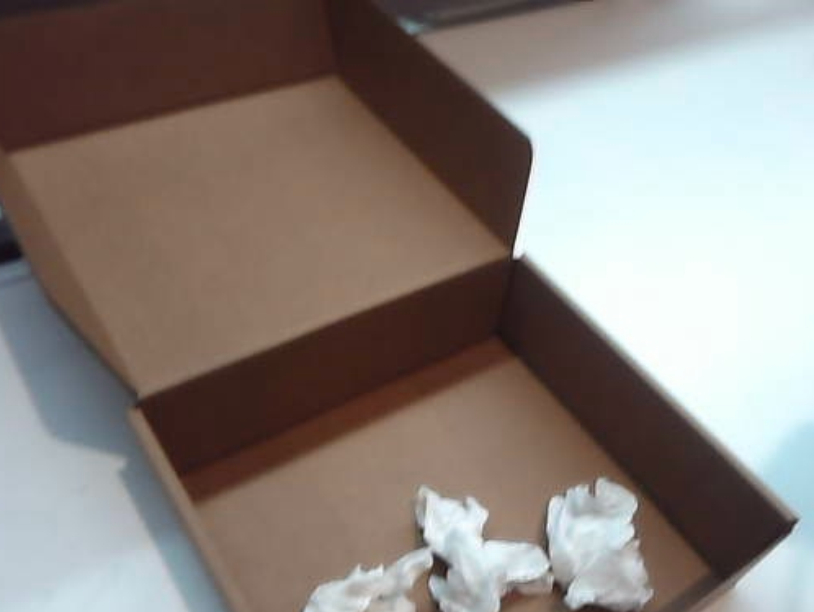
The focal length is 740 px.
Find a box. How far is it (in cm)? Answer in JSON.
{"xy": [259, 195], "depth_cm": 38.1}
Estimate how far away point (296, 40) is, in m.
0.43
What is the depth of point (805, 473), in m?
0.39
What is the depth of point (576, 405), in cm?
38.7
